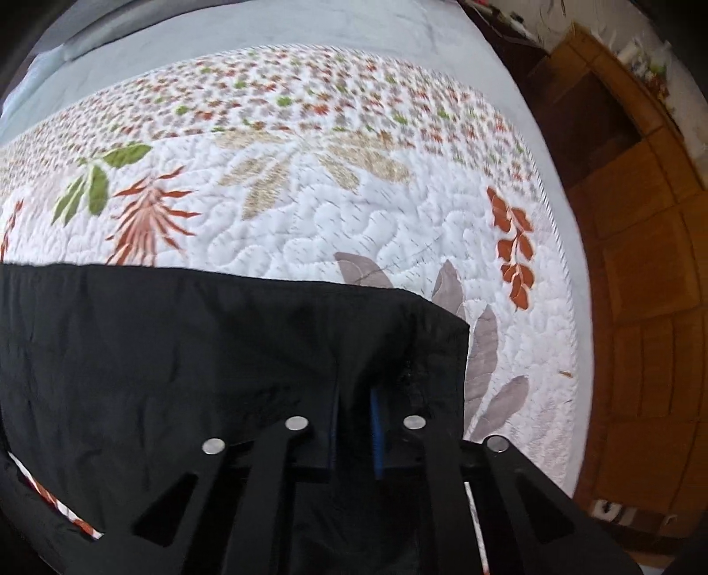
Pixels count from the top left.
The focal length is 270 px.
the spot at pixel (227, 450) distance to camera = 7cm
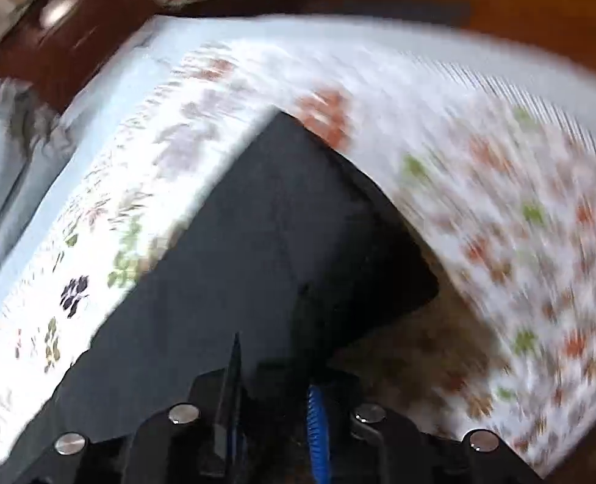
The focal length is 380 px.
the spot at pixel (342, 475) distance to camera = 7cm
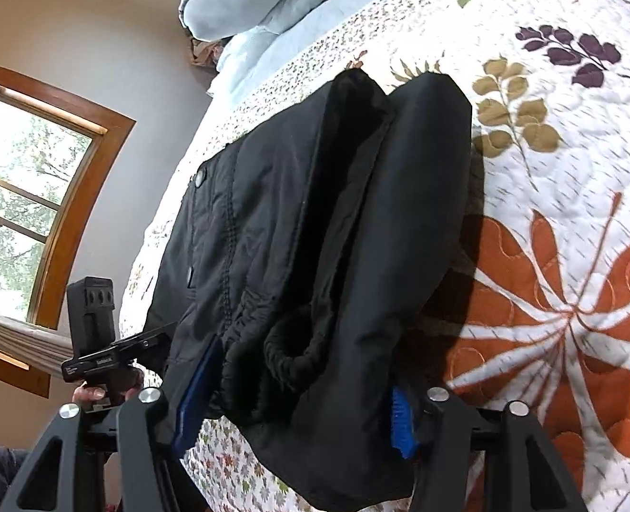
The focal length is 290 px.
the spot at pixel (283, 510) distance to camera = 18cm
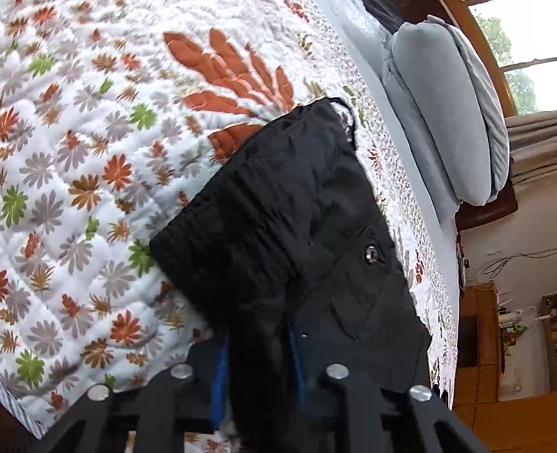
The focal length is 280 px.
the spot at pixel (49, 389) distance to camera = 6cm
